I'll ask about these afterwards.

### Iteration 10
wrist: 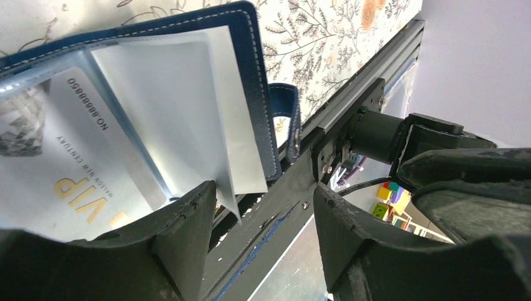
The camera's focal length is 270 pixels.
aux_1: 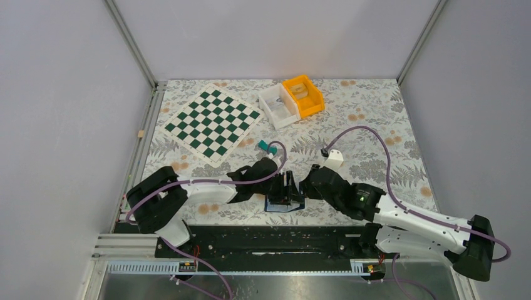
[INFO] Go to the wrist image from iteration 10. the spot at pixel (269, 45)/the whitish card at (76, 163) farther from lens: the spot at pixel (269, 45)
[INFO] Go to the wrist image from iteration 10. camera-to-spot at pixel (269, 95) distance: 134mm

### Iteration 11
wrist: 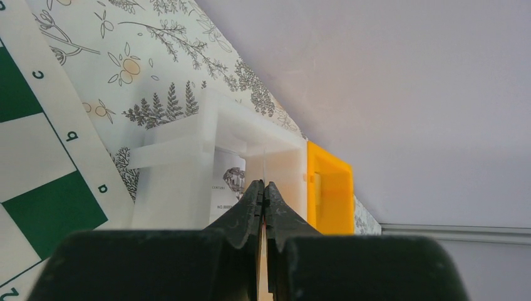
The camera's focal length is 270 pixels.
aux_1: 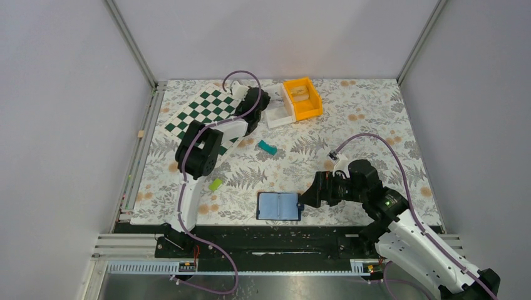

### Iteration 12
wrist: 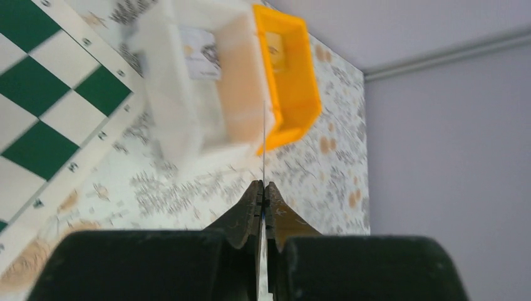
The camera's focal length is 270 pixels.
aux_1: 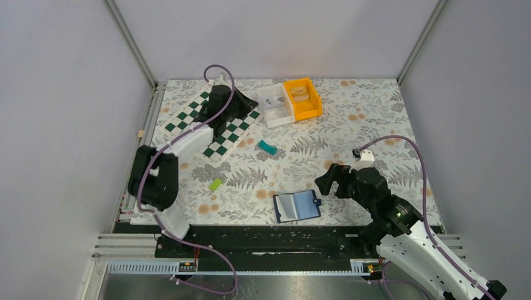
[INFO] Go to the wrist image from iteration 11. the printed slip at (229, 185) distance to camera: 241mm
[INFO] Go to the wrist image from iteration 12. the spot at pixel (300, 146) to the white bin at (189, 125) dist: 298mm
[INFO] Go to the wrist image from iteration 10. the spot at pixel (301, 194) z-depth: 332mm
